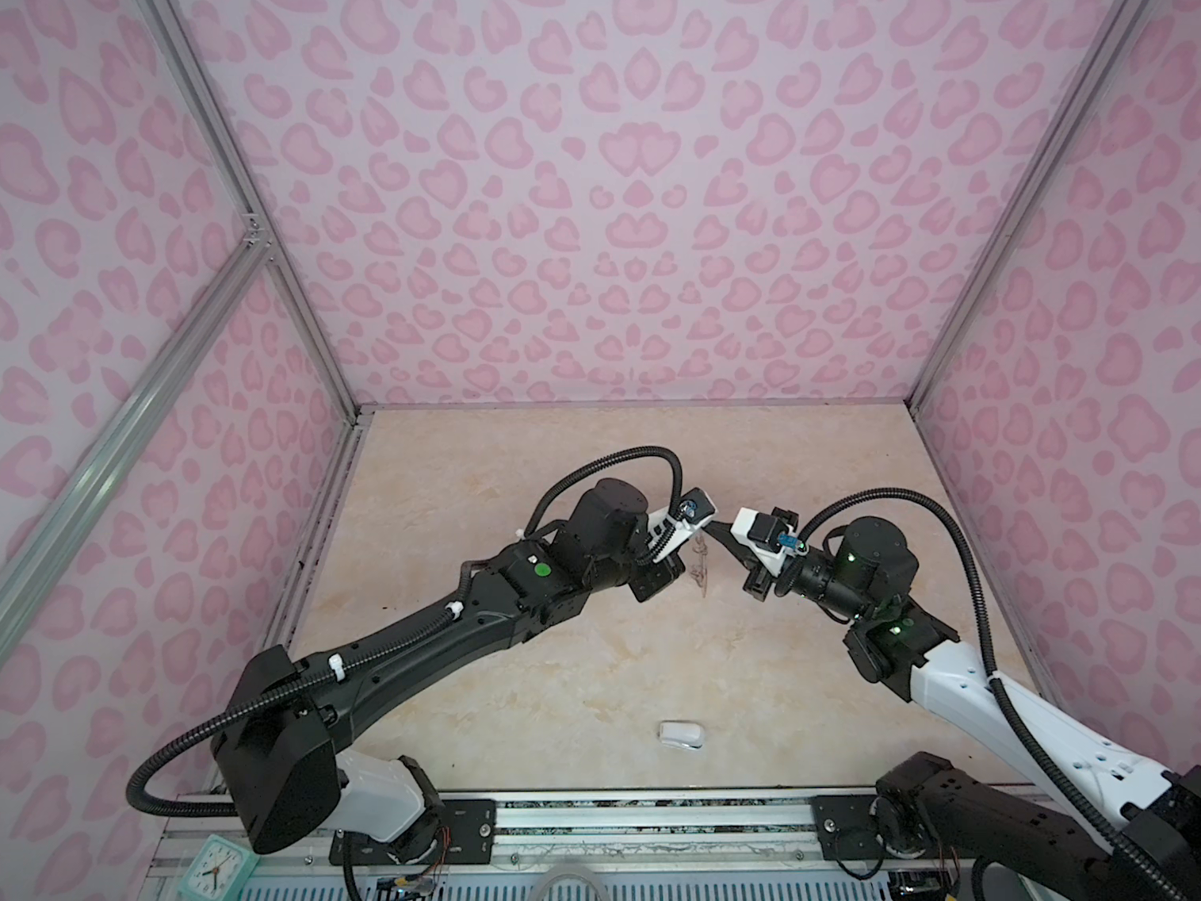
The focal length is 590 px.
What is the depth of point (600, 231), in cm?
98.0
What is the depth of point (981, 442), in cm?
107.4
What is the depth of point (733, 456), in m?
1.144
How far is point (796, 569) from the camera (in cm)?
65.3
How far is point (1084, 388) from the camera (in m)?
0.855
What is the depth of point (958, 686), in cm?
53.1
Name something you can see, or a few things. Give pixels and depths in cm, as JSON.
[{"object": "small white plastic object", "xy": [675, 733], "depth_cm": 81.0}, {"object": "aluminium base rail", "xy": [846, 824], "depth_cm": 75.0}]
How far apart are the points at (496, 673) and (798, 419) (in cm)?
76.0
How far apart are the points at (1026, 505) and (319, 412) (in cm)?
127.5
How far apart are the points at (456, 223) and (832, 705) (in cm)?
93.6
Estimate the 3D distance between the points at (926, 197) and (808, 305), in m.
0.241
